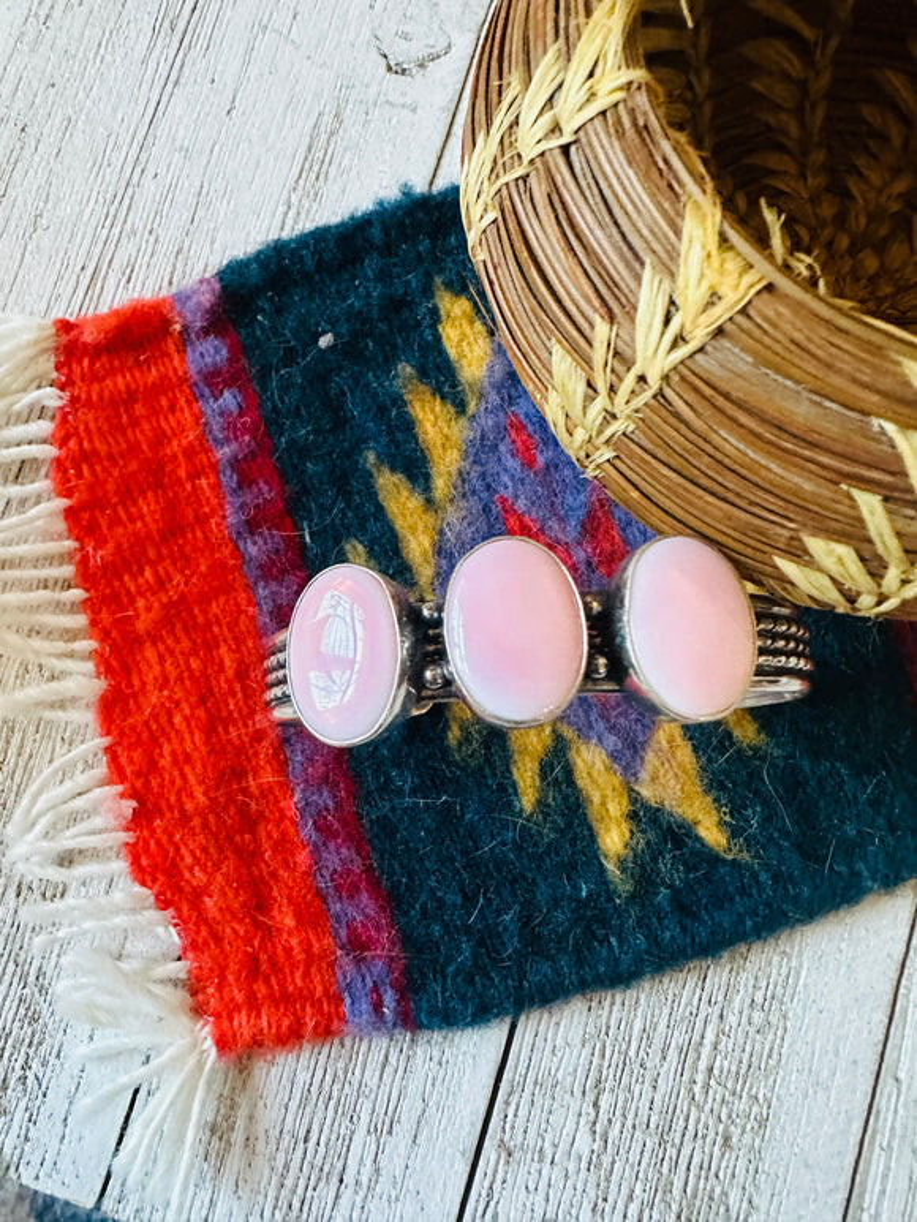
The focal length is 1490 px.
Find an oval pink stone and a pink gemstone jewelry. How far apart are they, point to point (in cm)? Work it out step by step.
Oval pink stone: pixel (514, 633), depth ≈ 17.1 cm
Pink gemstone jewelry: pixel (536, 642), depth ≈ 17.1 cm
Difference in the image plane ≈ 0.3 cm
Depth difference = 17.1 − 17.1 = 0.0 cm
Total distance = √(difference in the image plane² + depth difference²) = √(0.3² + 0.0²) = 0.3 cm
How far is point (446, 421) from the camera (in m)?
0.213
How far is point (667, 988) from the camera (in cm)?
20.3
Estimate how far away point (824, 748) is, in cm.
20.5
